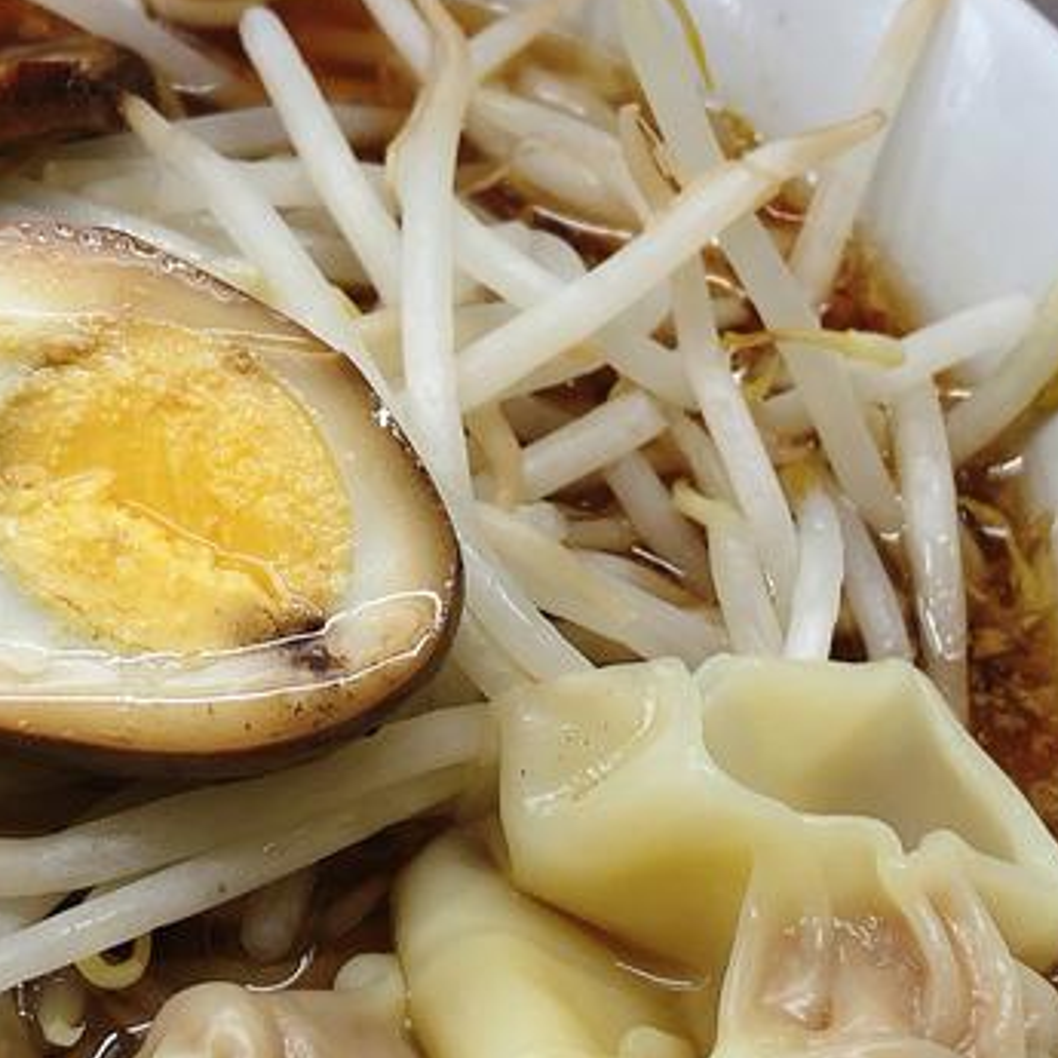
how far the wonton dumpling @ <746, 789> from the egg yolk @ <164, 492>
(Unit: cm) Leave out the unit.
4.6
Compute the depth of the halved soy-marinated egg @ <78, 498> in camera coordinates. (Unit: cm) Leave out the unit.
25.0
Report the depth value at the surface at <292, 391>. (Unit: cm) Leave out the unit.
25.4
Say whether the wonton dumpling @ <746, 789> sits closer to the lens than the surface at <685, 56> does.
yes
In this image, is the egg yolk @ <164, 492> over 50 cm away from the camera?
no
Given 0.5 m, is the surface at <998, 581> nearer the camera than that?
yes
